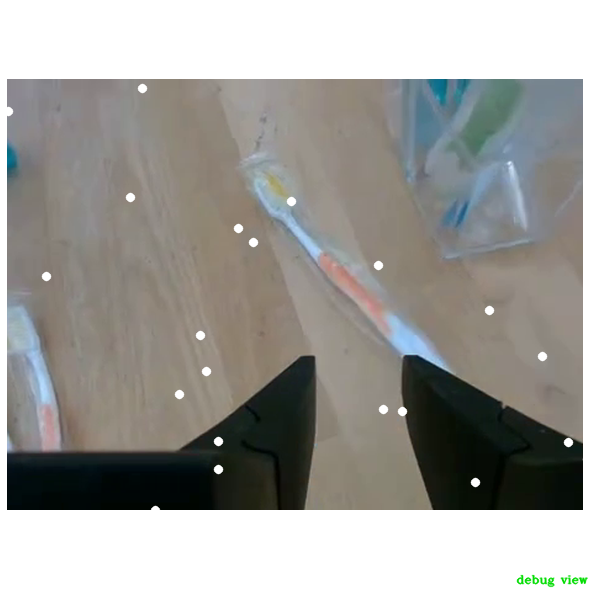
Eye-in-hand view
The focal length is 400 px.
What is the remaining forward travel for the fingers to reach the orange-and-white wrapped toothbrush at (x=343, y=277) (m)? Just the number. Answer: 0.115
